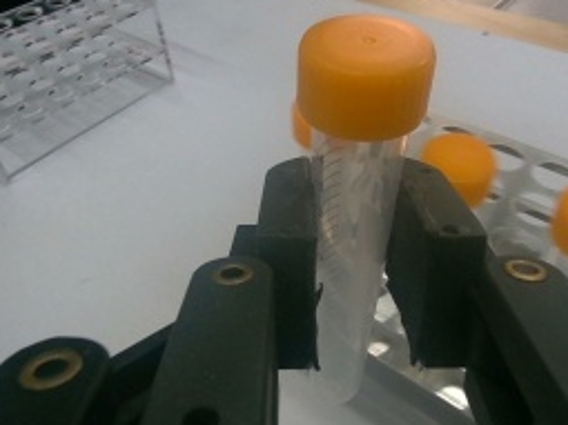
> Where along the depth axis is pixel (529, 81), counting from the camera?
about 14.8 inches
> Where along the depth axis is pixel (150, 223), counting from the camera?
about 11.9 inches
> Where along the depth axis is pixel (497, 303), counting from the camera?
about 2.7 inches
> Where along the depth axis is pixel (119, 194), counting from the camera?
about 12.7 inches
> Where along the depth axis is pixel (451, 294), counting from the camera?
about 3.0 inches
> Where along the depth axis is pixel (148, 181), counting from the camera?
about 12.9 inches
